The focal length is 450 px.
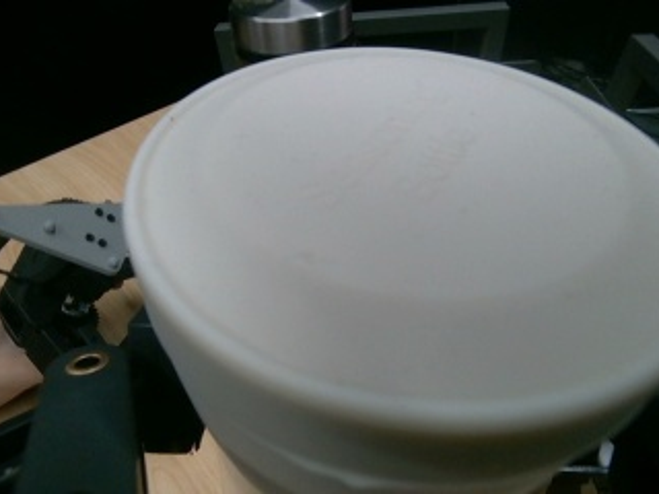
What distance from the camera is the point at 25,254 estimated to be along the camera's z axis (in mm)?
265

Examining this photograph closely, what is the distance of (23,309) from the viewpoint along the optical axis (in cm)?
25.5

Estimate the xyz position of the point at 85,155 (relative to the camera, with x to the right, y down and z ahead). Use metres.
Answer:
(-0.284, -0.107, 0.510)

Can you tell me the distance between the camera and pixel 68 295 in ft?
0.891

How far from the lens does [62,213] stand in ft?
0.798

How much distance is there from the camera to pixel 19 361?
11.08 inches

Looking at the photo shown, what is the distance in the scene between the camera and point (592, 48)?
6.042 ft

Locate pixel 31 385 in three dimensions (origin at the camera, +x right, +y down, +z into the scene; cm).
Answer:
(-20.1, 9.4, 29.4)

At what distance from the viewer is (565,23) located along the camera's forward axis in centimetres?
181.9

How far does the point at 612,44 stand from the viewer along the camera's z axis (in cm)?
180.5

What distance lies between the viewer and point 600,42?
71.55 inches
